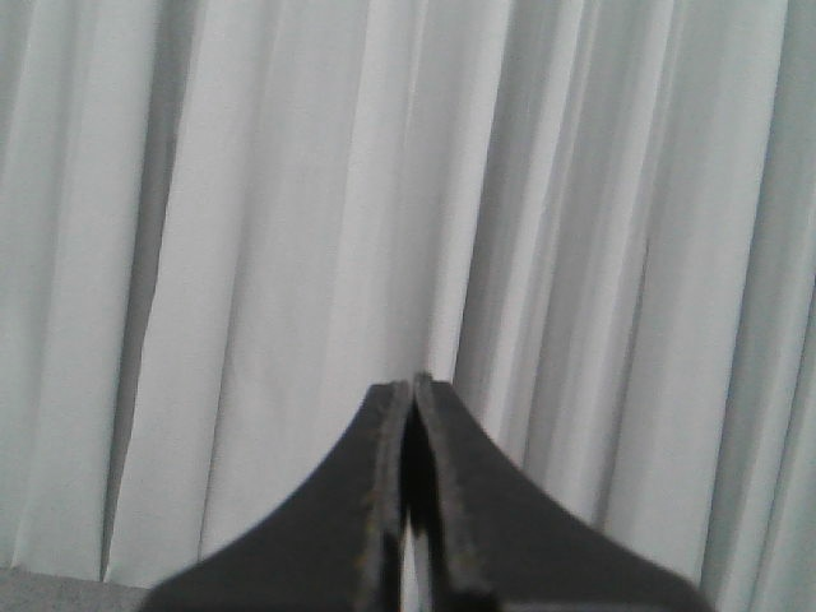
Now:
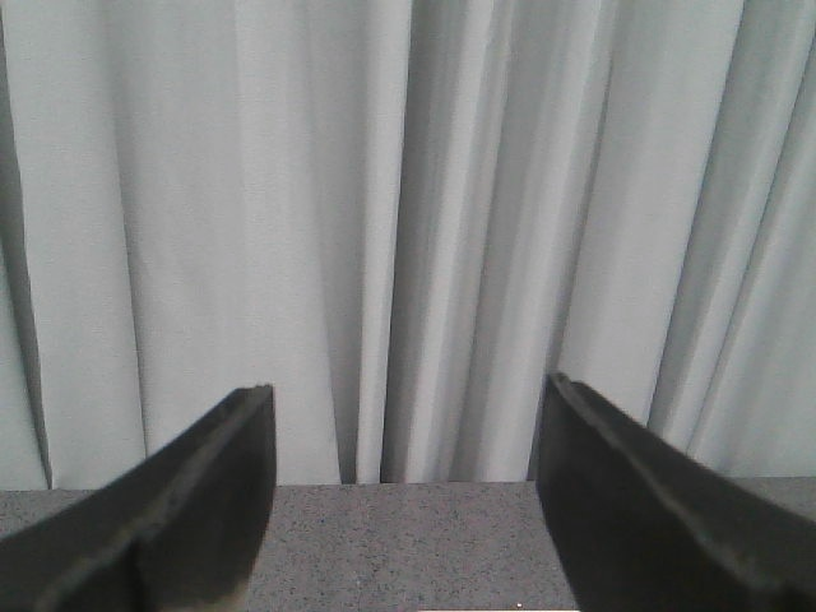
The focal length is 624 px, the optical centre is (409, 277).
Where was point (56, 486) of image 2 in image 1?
[109, 578]
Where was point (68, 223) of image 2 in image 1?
[185, 324]
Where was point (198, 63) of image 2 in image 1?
[312, 212]
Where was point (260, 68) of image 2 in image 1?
[361, 217]
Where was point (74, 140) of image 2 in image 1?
[207, 258]
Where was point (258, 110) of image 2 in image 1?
[354, 248]
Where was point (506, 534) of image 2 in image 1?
out of view
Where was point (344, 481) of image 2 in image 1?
out of view
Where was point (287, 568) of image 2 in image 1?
out of view
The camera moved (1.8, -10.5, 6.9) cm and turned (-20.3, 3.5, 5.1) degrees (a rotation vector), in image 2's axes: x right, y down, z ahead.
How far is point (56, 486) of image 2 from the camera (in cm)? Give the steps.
In image 1: (109, 578)
Lens distortion: small
Corrected for the turn = (109, 578) rotated by (20.3, -3.5, -5.1) degrees = (111, 366)
Parallax in y = 366 − 486 = -120 px
Pixels from centre = 366 − 277 = 89 px
Depth = (focal length × move down − pixels from centre × move ahead) / parallax = (624 × (-10.5) − 89 × 6.9) / (-120) = (-6552 − 614.1) / (-120) = -7166.1 / (-120) = 59.7 cm
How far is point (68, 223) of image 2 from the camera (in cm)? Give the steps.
In image 1: (185, 324)
Lens distortion: small
Corrected for the turn = (185, 324) rotated by (20.3, -3.5, -5.1) degrees = (128, 120)
Parallax in y = 120 − 223 = -103 px
Pixels from centre = 120 − 277 = -157 px
Depth = (focal length × move down − pixels from centre × move ahead) / parallax = (624 × (-10.5) − (-157) × 6.9) / (-103) = (-6552 − (-1083.3)) / (-103) = -5468.7 / (-103) = 53.1 cm
